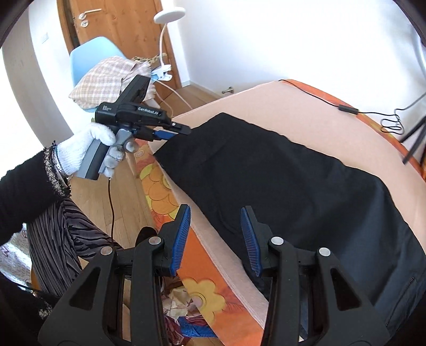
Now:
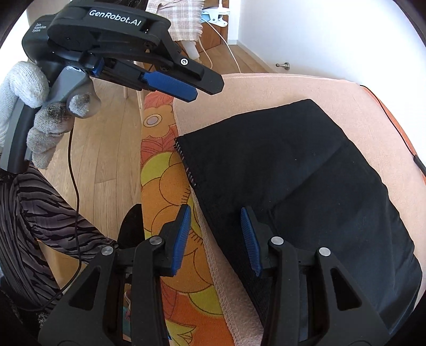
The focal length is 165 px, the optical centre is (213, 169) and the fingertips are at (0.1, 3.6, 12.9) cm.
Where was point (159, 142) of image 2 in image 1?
[145, 161]
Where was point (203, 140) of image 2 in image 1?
[165, 152]
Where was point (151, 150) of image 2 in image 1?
[142, 165]
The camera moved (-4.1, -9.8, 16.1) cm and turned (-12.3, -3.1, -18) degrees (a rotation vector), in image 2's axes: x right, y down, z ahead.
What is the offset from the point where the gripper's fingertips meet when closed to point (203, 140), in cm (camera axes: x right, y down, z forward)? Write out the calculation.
In image 1: (165, 152)
Lens distortion: small
With the camera's turn undone = (165, 152) rotated by (12.3, 3.1, 18) degrees = (186, 102)
Disparity in y = 102 − 140 = -38 px
Pixels from centre = 102 − 169 = -67 px
Depth = (focal length × move down − pixels from centre × move ahead) / disparity = (165 × (-9.8) − (-67) × 16.1) / (-38) = (-1617 − (-1078.7)) / (-38) = -538.3 / (-38) = 14.2 cm
Right of the camera = (x − centre x) × depth / focal length = (203 − 213) × 14.2 / 165 = -0.9 cm
Down from the camera = (y − centre y) × depth / focal length = (140 − 169) × 14.2 / 165 = -2.5 cm
Offset = (right, down, depth) − fingertips = (-0.9, -2.5, 14.2) − (0.1, 3.6, 12.9) = (-1.0, -6.1, 1.3) cm
Between the fingers? no
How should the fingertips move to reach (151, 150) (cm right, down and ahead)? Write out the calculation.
In image 1: (142, 165)
Lens distortion: small
With the camera's turn undone = (142, 165) rotated by (12.3, 3.1, 18) degrees = (160, 109)
Disparity in y = 109 − 150 = -41 px
Pixels from centre = 109 − 169 = -60 px
Depth = (focal length × move down − pixels from centre × move ahead) / disparity = (165 × (-9.8) − (-60) × 16.1) / (-41) = (-1617 − (-966)) / (-41) = -651 / (-41) = 15.9 cm
Right of the camera ≈ -6.3 cm
Down from the camera ≈ -1.9 cm
Offset = (right, down, depth) − fingertips = (-6.3, -1.9, 15.9) − (0.1, 3.6, 12.9) = (-6.4, -5.5, 3.0) cm
Between the fingers? no
